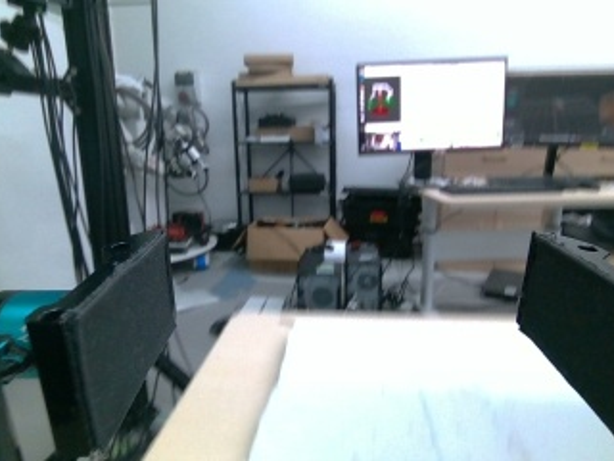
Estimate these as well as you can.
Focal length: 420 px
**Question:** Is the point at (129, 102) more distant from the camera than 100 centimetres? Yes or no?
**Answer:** yes

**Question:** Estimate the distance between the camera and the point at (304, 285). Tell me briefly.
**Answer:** Depth: 163 centimetres.

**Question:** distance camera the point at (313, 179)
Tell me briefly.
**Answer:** Depth: 331 centimetres.

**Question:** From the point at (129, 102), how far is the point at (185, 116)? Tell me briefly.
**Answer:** Somewhere around 64 centimetres.

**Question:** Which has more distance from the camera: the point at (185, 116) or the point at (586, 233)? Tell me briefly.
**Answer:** The point at (185, 116), by depth.

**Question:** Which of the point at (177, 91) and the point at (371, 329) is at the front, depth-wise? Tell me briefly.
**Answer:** The point at (371, 329) is closer.

